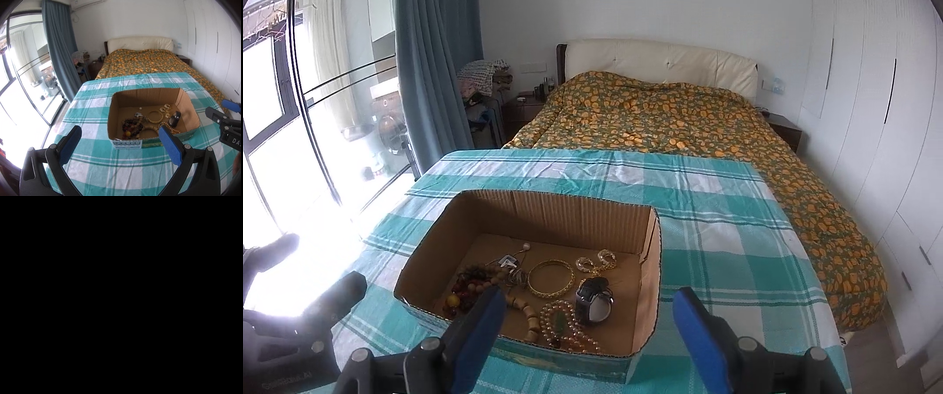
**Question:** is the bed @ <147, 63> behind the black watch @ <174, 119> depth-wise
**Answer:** Yes.

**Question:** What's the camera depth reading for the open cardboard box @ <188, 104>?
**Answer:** 28.5cm.

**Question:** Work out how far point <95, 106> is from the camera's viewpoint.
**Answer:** 46.9cm.

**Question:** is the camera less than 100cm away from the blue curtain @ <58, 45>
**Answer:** No.

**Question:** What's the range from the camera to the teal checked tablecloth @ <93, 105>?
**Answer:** 47.4cm.

